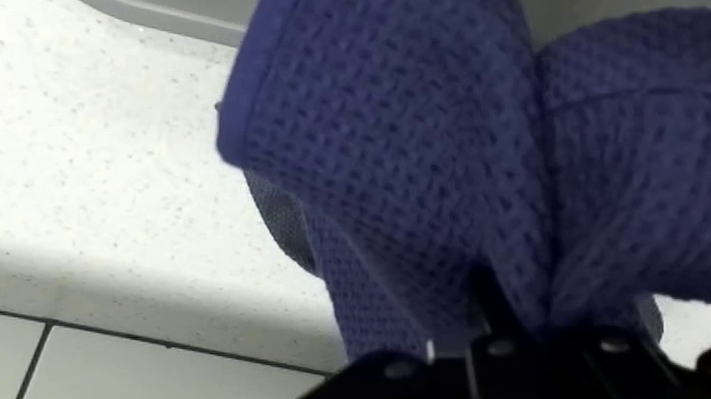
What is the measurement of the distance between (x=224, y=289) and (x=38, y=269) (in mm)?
119

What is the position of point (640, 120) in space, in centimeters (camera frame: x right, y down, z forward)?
(5.1, -1.4, 13.1)

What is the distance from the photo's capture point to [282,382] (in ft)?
1.77

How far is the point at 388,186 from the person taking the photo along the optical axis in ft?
0.48

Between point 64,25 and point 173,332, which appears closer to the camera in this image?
point 64,25

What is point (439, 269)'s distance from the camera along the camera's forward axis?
151 mm

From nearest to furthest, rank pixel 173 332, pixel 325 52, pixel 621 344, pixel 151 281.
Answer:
pixel 621 344 → pixel 325 52 → pixel 151 281 → pixel 173 332

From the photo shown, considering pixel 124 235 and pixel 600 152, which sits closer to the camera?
pixel 600 152

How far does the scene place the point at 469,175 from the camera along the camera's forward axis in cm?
14.4

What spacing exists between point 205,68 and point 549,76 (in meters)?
0.24

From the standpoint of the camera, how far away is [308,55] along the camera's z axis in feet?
0.47

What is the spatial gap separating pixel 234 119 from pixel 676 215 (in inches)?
3.36

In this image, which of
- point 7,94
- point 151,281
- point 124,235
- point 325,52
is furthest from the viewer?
point 151,281

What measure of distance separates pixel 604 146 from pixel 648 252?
0.02 metres

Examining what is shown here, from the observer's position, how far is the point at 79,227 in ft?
1.47

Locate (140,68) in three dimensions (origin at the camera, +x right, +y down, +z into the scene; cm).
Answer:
(-10.3, -6.3, 36.1)

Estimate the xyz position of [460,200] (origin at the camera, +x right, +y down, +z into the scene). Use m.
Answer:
(0.021, 0.000, 0.146)

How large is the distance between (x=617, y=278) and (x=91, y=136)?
324 mm

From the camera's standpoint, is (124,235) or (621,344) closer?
(621,344)

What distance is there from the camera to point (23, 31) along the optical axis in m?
0.35

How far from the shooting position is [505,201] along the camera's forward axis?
0.14 metres

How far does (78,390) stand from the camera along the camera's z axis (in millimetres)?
497

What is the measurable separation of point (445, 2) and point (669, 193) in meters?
0.05
